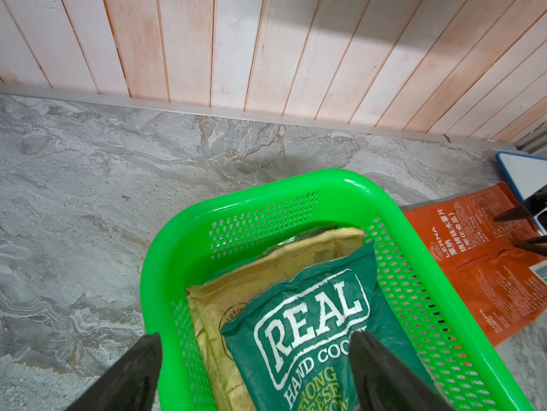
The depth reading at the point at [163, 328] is 15.6 cm.
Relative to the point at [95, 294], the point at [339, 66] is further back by 16.1 cm.
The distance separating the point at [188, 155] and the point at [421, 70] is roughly 41.0 cm.
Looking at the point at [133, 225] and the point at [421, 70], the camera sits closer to the point at [133, 225].
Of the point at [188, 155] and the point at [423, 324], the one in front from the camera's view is the point at [423, 324].
